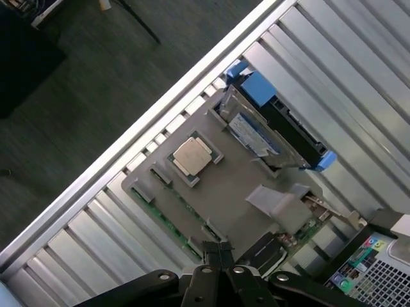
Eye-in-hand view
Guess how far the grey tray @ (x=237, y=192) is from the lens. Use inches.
About 14.3 in
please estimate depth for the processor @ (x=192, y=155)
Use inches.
About 13.8 in
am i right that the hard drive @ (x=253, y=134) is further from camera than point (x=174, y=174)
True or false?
False
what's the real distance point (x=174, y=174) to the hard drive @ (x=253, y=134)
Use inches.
About 5.4 in
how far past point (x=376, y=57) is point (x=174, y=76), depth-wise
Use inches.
About 33.3 in
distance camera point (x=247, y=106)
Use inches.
About 9.0 in
